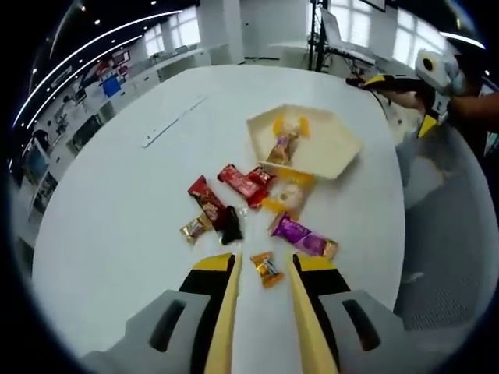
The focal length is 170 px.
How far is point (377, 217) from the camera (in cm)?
20.6
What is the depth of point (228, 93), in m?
0.48
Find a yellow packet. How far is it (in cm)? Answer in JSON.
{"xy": [290, 199], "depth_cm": 21.1}
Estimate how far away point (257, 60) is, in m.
3.79
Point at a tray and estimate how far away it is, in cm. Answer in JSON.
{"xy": [323, 155], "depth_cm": 28.1}
